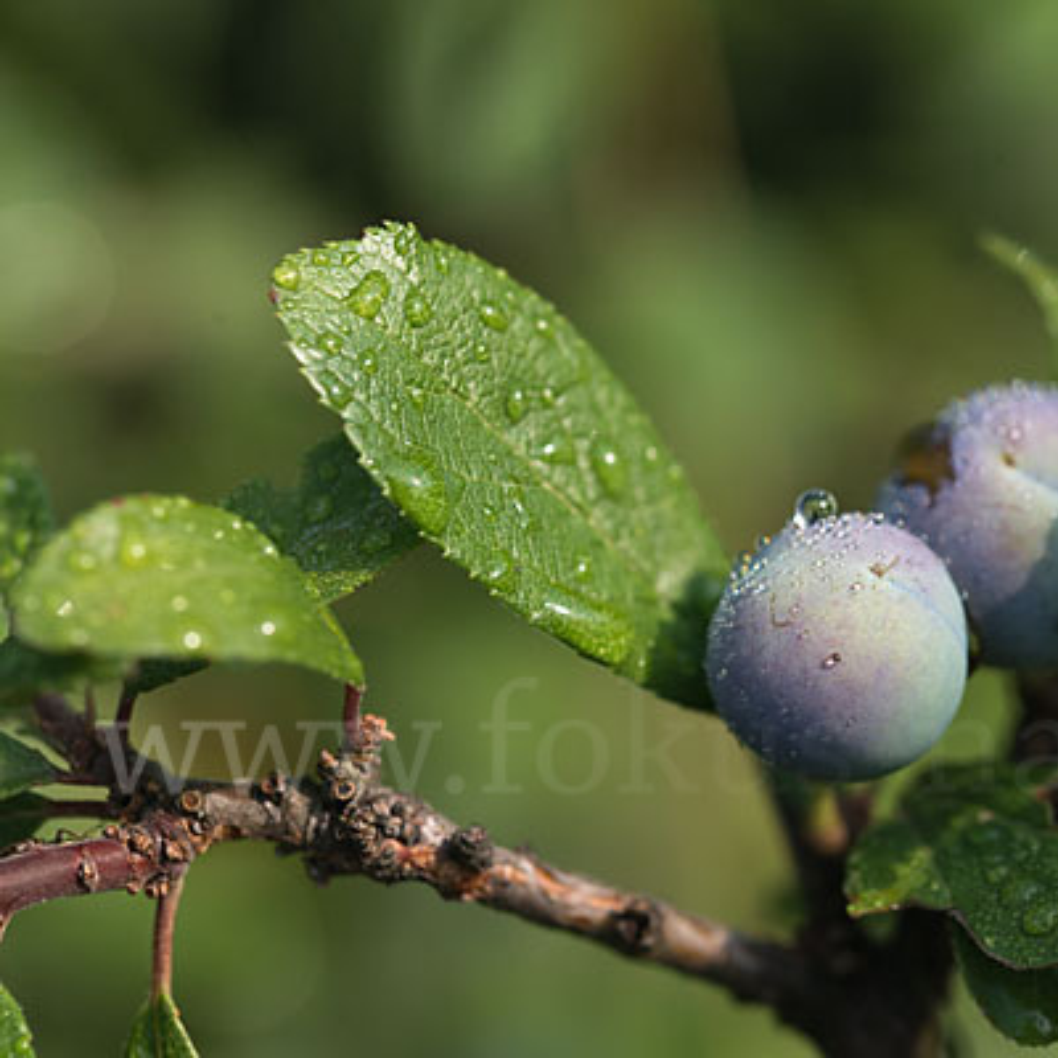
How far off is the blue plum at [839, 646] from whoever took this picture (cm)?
Roughly 10.8 centimeters from the viewpoint.

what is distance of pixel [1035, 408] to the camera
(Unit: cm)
12.3 centimeters.

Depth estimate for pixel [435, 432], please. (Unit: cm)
I'd say 10.6 centimeters.

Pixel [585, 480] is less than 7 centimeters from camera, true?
Nope

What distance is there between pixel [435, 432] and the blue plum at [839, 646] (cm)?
Just about 2.1 centimeters.

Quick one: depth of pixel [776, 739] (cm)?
I'd say 11.0 centimeters.

